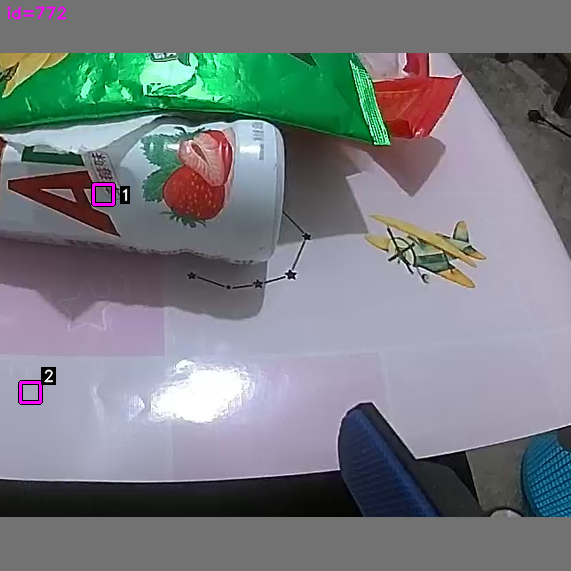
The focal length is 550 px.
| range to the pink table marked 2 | 8 inches. |
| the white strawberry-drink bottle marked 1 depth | 8 inches. |
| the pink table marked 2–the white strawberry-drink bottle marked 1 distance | 3 inches. |
